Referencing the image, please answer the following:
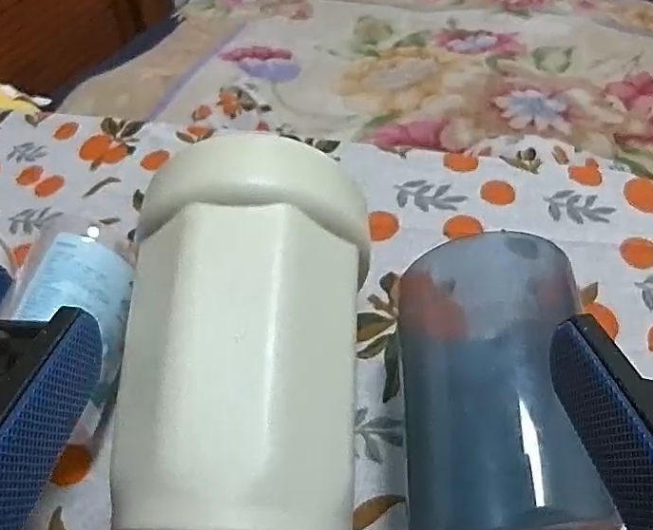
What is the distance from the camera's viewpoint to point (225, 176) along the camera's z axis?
18.8cm

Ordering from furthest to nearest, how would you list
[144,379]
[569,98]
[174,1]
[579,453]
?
1. [174,1]
2. [569,98]
3. [144,379]
4. [579,453]

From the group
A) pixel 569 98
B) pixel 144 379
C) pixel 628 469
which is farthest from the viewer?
pixel 569 98

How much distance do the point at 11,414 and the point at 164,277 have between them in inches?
3.85

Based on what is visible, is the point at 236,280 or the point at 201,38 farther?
the point at 201,38

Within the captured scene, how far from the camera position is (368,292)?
0.262 metres

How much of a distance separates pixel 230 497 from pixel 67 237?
0.464ft

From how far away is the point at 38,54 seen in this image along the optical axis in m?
0.994

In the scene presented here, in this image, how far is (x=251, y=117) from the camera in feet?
2.551

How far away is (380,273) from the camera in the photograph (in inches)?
10.59

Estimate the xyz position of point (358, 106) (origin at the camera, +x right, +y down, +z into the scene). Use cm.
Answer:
(4.8, -23.2, 84.0)

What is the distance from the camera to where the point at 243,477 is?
0.137 meters

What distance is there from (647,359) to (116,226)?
0.272m

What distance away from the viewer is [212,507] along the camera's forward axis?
0.133 metres

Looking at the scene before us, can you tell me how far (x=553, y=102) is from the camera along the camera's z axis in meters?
0.809

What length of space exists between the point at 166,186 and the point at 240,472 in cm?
10.3

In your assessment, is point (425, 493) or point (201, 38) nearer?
point (425, 493)

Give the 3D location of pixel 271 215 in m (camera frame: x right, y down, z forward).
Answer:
(-0.017, -0.016, 0.183)

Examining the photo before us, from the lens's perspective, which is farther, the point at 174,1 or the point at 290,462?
the point at 174,1

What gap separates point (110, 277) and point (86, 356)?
12.9 centimetres

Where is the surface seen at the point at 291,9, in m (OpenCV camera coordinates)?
(-0.071, -0.505, 1.085)

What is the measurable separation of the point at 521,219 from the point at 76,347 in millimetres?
232

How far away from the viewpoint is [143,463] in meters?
0.144
